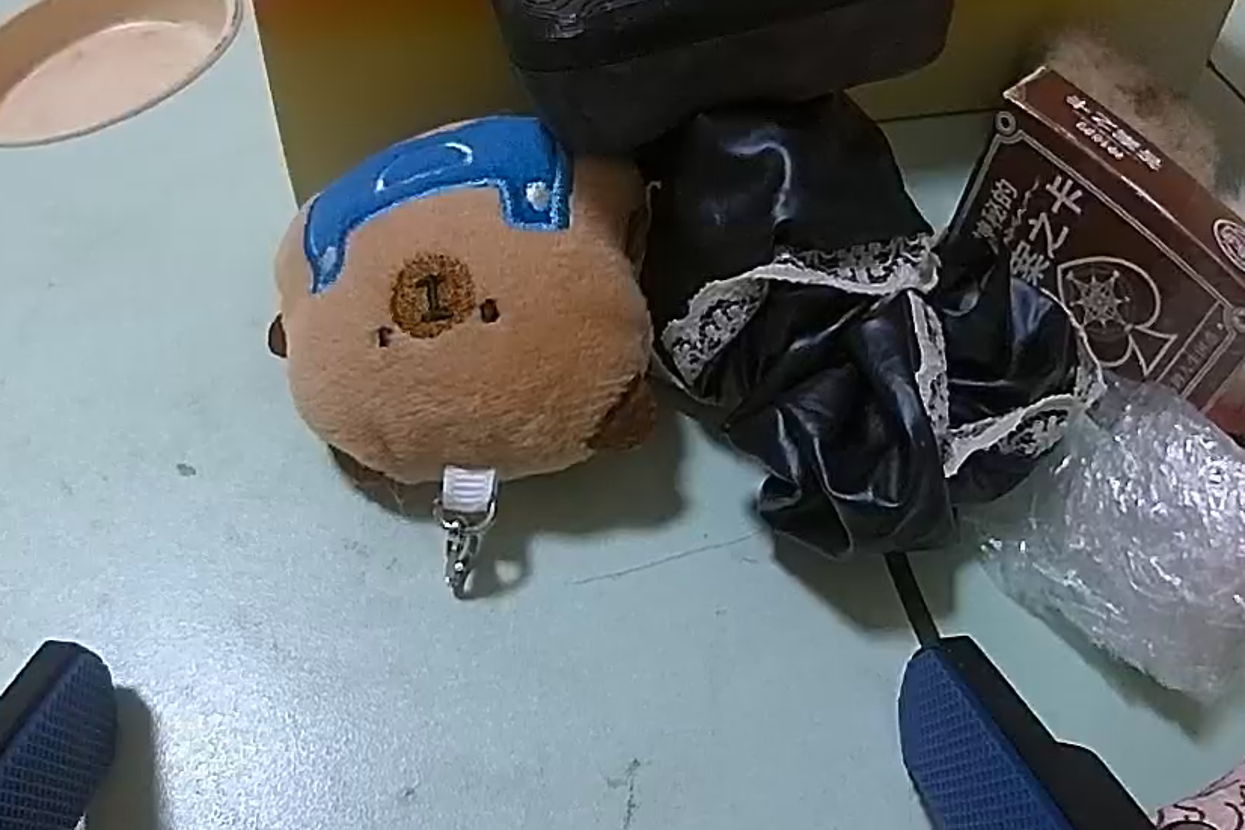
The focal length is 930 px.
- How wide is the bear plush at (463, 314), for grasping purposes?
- 4.7cm
